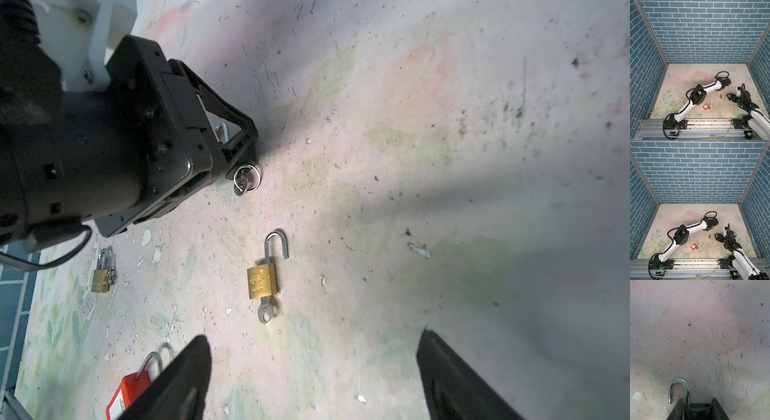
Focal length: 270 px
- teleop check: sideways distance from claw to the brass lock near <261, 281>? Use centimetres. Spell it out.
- three centimetres left
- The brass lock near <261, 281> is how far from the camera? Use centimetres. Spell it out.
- eighteen centimetres
